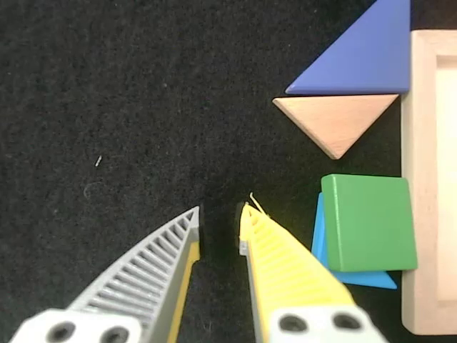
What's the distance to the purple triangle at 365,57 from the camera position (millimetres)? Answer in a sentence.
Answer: The camera is separated from the purple triangle at 365,57 by 128 millimetres.
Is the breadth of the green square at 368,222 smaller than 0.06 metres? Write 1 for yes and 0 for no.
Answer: 1
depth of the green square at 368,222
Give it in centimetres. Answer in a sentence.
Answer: The range from the camera to the green square at 368,222 is 12.3 centimetres.
